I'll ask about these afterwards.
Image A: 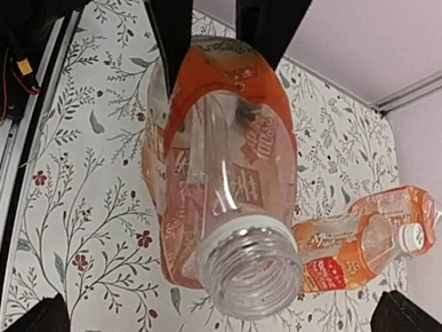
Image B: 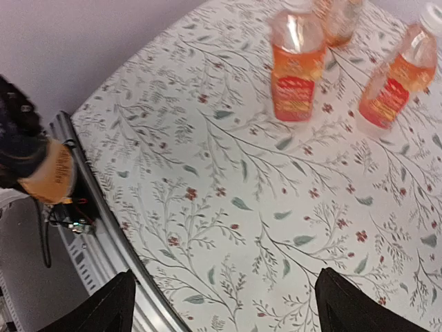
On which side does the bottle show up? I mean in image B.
right
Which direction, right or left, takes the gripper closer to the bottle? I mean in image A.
right
